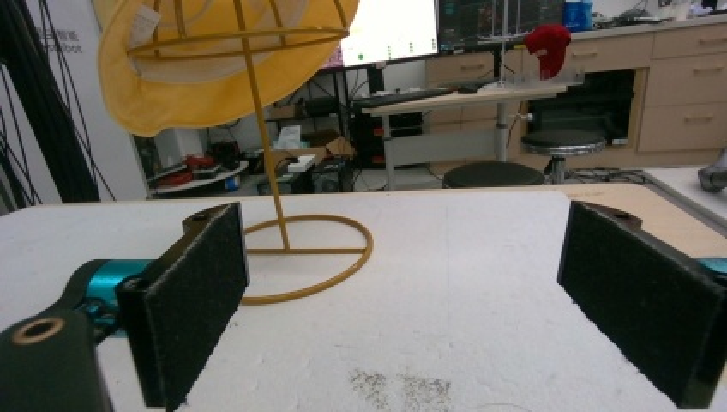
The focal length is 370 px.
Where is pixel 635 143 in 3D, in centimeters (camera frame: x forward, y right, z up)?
(234.0, 172.1, 39.2)

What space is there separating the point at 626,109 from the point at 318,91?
2.318m

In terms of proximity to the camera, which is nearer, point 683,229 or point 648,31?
point 683,229

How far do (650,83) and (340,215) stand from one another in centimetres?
258.6

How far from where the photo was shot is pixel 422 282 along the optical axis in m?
0.272

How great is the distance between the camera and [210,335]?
0.252ft

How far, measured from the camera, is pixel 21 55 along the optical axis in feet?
3.470

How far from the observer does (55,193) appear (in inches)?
51.79

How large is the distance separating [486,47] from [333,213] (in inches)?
62.97

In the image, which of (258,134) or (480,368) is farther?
(258,134)

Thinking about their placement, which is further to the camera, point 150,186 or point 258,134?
point 258,134

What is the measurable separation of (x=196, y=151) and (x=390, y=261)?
9.546 ft

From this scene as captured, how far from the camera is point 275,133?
10.942 feet

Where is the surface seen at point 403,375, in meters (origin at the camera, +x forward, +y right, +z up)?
(0.193, 0.021, -0.088)

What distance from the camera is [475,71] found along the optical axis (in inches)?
93.71

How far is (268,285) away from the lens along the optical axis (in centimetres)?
29.2

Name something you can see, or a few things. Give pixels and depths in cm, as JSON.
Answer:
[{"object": "hat", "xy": [172, 78], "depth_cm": 26.5}]

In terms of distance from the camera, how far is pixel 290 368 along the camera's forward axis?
20.6 centimetres
